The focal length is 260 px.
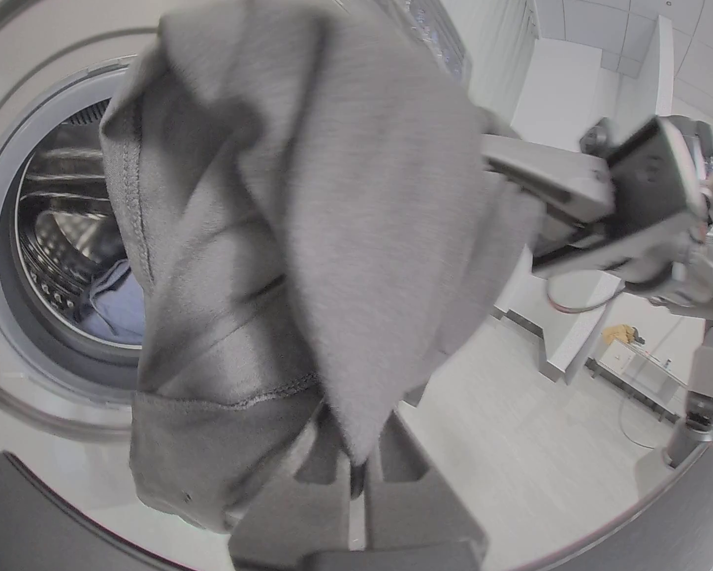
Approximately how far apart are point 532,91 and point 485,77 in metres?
1.121

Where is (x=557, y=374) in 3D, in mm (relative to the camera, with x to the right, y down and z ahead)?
(1323, 631, 1418)

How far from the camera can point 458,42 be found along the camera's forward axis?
0.750ft

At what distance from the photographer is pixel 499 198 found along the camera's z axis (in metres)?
0.092

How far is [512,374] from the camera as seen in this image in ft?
4.365

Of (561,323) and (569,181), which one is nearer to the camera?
(569,181)

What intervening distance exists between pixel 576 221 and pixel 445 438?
855 millimetres

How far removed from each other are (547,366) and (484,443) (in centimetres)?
106.8

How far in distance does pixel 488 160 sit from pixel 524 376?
171.5cm

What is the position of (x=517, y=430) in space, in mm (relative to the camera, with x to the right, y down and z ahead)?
(654, 614, 888)

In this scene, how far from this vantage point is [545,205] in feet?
0.318

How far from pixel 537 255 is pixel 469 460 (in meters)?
0.827

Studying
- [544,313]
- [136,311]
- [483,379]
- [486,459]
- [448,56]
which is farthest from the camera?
[544,313]

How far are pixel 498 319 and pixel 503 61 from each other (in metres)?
2.146

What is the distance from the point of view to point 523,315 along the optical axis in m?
2.236

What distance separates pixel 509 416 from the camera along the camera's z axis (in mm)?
970

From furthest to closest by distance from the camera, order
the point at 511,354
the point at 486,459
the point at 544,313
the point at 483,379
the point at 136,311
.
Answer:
1. the point at 544,313
2. the point at 511,354
3. the point at 483,379
4. the point at 486,459
5. the point at 136,311

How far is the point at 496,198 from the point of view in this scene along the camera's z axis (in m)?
0.092

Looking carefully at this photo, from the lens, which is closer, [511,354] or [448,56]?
[448,56]

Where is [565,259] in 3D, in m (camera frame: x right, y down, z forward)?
(0.113, -0.010, 0.115)

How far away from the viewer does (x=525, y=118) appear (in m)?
1.832

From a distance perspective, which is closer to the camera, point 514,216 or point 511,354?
point 514,216

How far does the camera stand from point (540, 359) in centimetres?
164.1
